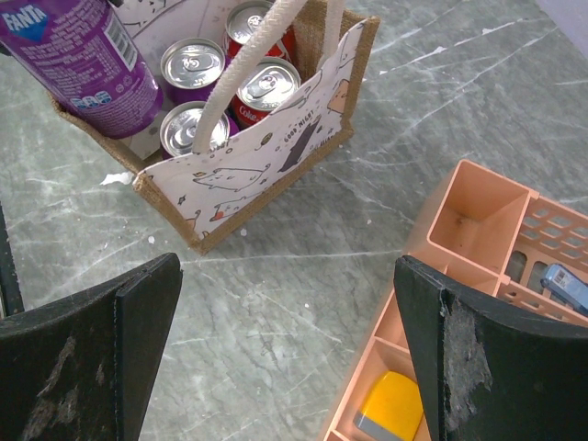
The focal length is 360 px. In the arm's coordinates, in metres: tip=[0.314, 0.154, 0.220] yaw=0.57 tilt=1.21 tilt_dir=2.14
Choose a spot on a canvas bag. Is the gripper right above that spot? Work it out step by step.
Canvas bag: pixel (248, 175)
Going straight down, the gripper lands at: (295, 307)
Offset right in the picture: about -0.039 m
Offset up in the picture: about 0.096 m
Picture right, in the arm's axes = (cos(yaw), sin(yaw)) = (cos(0.57), sin(0.57)) = (0.842, 0.540)
Picture up, in the arm's axes = (-sin(yaw), cos(yaw)) = (-0.540, 0.842)
Move = offset right * picture right + offset up * picture up = -0.039 * (0.842, 0.540) + 0.096 * (-0.540, 0.842) = (-0.085, 0.060) m
Target = tip + move = (0.314, 0.154) + (-0.085, 0.060) = (0.229, 0.214) m
Distance to move = sqrt((-0.085)^2 + 0.060^2) = 0.104 m
Lined up (within 0.02 m)? 0.104 >= 0.02, so no
